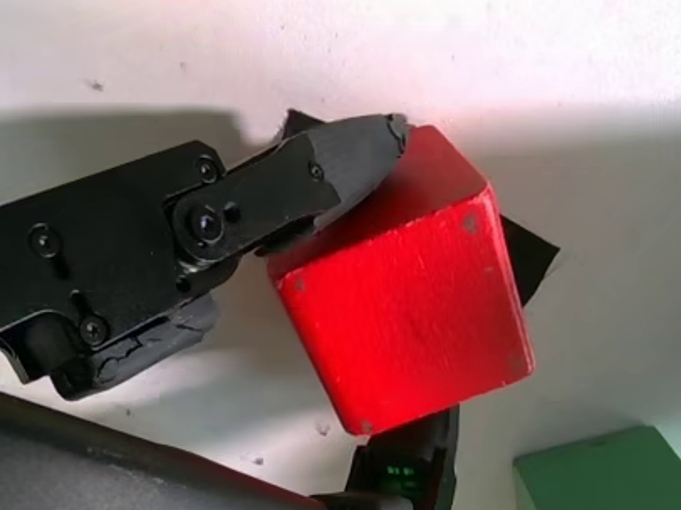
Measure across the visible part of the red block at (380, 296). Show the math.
Actual size ≈ 4.4 cm
Opposite edges: (301, 335), (503, 237)
Size in pixels = √((503 − 301)² + (335 − 237)²) = 225 px
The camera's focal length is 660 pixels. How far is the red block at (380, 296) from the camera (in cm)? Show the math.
Distance = focal length × actual size ÷ size in pixels = 660 × 4.4 ÷ 225 = 12.9 cm
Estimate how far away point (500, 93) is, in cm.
15.8
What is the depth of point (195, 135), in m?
0.160
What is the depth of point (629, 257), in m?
0.183
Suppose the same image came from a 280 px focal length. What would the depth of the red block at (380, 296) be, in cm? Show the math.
Distance = focal length × actual size ÷ size in pixels = 280 × 4.4 ÷ 225 = 5.5 cm
